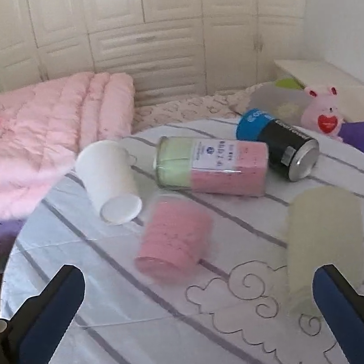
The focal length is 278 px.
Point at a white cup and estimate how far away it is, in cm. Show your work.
Pixel: (111, 182)
Opposite edges: (87, 194), (132, 171)
Apparent size = √((132 - 87)² + (194 - 171)²) = 51 px
Real size ≈ 5.9 cm
Depth = focal length · real size / apparent size = 278 · 5.9 / 51 = 32.2 cm
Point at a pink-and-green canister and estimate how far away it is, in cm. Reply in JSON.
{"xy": [214, 166], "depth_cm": 30.7}
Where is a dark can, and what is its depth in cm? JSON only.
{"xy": [281, 146], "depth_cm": 33.5}
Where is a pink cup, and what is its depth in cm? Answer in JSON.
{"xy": [173, 243], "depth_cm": 23.3}
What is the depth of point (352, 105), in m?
1.076
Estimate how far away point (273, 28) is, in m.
1.726
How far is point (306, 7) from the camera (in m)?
1.609
